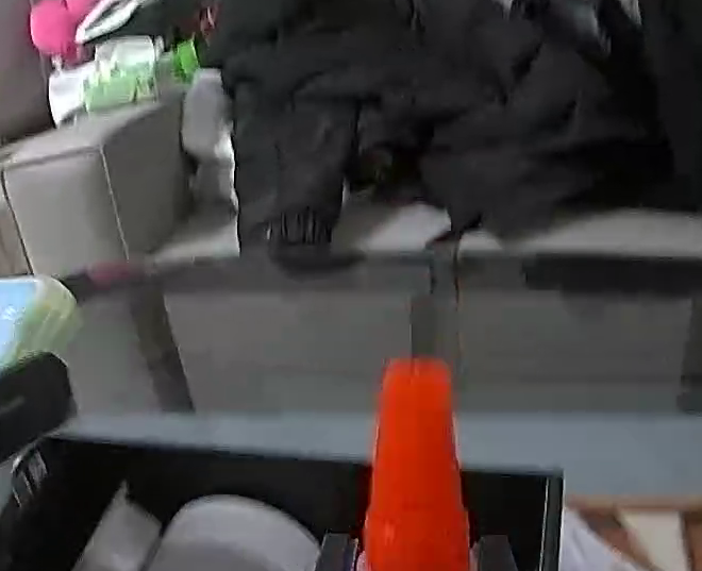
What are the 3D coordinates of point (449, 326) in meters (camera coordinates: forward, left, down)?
(0.411, -0.062, 0.026)

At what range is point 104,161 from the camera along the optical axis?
0.770m

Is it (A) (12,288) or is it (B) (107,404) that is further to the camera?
(B) (107,404)

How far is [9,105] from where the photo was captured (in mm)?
1256

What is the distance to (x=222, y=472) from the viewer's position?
193 millimetres

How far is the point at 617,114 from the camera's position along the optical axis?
28.96 inches

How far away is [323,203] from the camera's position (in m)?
0.767

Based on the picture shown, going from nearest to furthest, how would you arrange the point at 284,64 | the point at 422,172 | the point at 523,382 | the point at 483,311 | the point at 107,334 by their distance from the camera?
the point at 523,382
the point at 483,311
the point at 107,334
the point at 422,172
the point at 284,64

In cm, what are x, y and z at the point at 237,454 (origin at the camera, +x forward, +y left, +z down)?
(19.0, 3.5, 5.0)

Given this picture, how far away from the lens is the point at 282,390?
36.8 cm

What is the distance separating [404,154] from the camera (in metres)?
0.856

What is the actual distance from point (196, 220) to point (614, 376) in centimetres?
73.3

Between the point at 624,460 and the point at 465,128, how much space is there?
0.622 m

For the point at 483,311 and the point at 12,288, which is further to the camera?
the point at 483,311

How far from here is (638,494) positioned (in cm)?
24.5

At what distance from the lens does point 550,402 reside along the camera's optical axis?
0.320 meters

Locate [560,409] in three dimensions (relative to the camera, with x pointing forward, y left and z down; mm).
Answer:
(312, -105, 61)

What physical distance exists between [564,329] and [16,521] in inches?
12.65

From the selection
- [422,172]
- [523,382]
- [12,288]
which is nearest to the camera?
[12,288]

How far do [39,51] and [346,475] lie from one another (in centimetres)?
139.3

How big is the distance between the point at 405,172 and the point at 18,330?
2.444ft

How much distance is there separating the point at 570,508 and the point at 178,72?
39.52 inches
